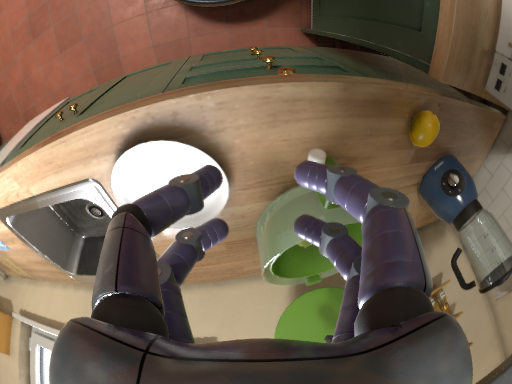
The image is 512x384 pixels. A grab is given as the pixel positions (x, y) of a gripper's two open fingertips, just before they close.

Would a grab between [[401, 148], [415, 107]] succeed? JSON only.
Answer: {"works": false, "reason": "misses"}

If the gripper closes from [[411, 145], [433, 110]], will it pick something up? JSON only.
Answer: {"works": true}

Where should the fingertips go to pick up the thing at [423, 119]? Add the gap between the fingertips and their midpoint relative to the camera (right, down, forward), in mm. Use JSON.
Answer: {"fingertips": [[413, 146], [429, 106]], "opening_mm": 89, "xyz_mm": [308, -120, 281]}

